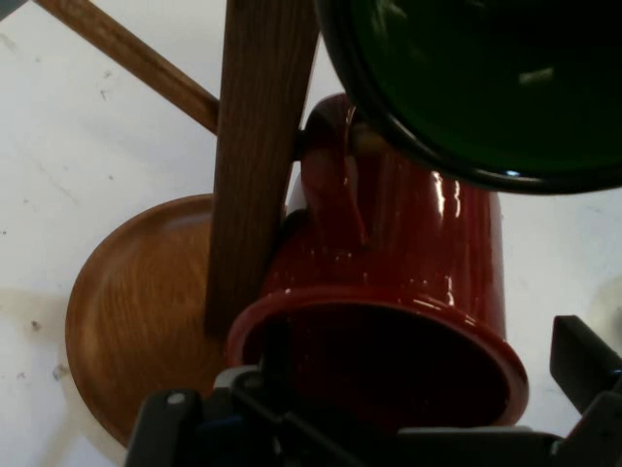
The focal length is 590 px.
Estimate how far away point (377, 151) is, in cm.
17.8
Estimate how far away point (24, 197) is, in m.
0.326
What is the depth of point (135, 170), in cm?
35.0
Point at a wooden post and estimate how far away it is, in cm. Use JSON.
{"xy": [270, 34], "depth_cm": 14.3}
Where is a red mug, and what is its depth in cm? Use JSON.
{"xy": [383, 286], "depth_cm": 17.2}
